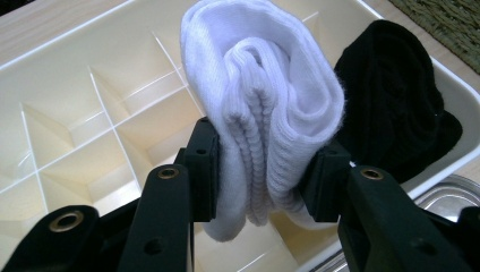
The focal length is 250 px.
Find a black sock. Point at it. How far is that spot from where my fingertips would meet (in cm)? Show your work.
Where the fingertips would meet: pixel (261, 140), depth ≈ 11.2 cm
Black sock: pixel (396, 96), depth ≈ 12.0 cm
Forward = object depth - fingertip depth = 12.0 - 11.2 = 0.8 cm
Right of the fingertips ≈ 6.7 cm
Down from the fingertips ≈ -2.1 cm
Total distance = √(forward² + right² + down²) = √(0.8² + 6.7² + (-2.1)²) = 7.1 cm
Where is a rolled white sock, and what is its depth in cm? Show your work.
Position in the image: (266, 107)
Edge pixels: (210, 121), (344, 103)
Span in pixels = √((344 - 210)² + (121 - 103)²) = 135 px
Real span ≈ 4.8 cm
Distance = focal length · real span / span in pixels = 250 · 4.8 / 135 = 8.9 cm
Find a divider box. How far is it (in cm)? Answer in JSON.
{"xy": [73, 102], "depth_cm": 20.8}
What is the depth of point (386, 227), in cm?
5.4
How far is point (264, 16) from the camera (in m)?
0.09
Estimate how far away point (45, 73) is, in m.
0.18
